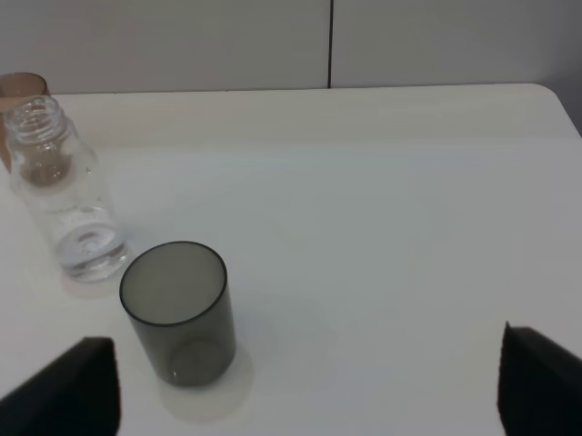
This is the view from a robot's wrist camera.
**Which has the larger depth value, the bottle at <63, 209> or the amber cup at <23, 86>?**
The amber cup.

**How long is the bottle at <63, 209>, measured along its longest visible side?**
151 millimetres.

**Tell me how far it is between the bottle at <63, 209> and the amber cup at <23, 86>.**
184 millimetres.

